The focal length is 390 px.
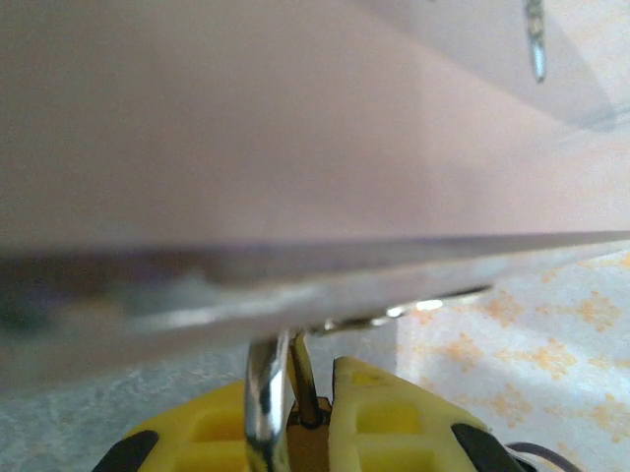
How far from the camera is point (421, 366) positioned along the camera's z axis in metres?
0.63

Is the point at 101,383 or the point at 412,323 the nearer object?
the point at 101,383

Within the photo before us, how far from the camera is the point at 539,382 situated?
0.56 m

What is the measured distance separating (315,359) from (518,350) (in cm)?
42.1

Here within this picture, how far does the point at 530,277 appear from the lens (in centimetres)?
60.5

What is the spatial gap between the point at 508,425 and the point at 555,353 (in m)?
0.13

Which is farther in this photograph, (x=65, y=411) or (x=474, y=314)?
(x=474, y=314)

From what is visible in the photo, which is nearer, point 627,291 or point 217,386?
point 217,386

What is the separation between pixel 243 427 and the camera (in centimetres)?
7.3

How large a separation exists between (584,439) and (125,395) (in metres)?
0.62

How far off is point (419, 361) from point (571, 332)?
0.22 meters

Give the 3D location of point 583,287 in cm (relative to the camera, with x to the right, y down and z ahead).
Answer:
(40.8, 7.6, 57.3)

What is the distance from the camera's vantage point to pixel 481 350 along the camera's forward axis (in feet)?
1.97

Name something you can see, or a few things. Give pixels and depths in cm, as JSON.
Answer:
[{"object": "shackle", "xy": [268, 394], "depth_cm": 7.3}]

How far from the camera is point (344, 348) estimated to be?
0.37 meters

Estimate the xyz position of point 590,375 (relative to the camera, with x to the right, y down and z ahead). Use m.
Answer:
(0.393, 0.194, 0.539)

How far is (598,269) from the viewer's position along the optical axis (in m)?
0.57

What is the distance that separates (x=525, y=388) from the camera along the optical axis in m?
0.56
